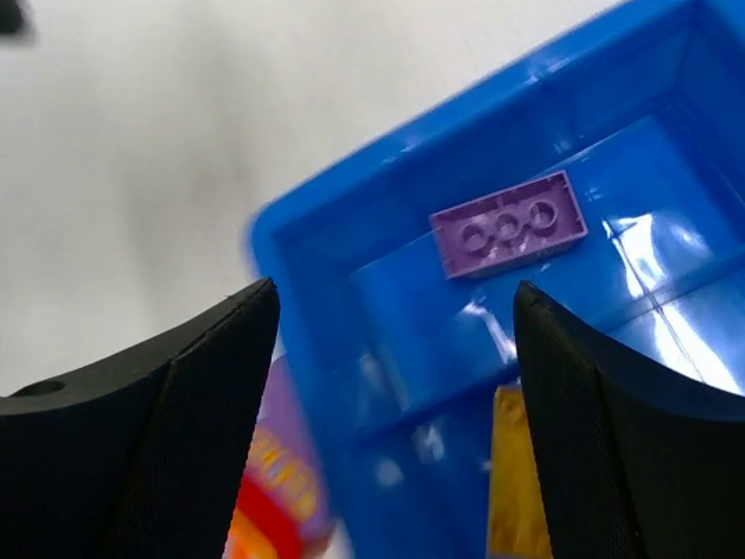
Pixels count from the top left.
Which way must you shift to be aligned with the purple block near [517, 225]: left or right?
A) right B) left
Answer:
A
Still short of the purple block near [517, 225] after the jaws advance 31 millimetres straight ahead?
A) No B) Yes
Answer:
B
